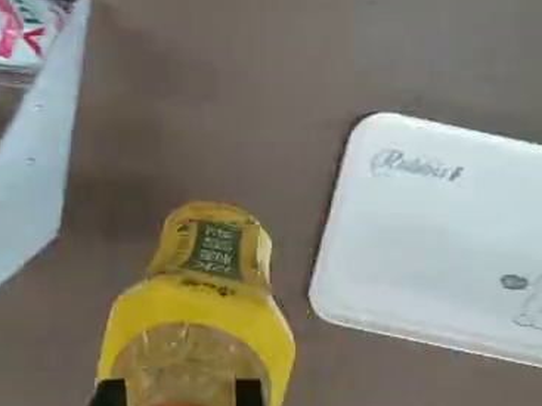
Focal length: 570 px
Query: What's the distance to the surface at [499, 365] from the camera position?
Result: 63 centimetres
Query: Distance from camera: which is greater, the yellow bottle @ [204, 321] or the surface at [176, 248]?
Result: The surface at [176, 248]
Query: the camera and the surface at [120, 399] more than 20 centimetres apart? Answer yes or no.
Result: No
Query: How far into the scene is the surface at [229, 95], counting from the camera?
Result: 55 centimetres
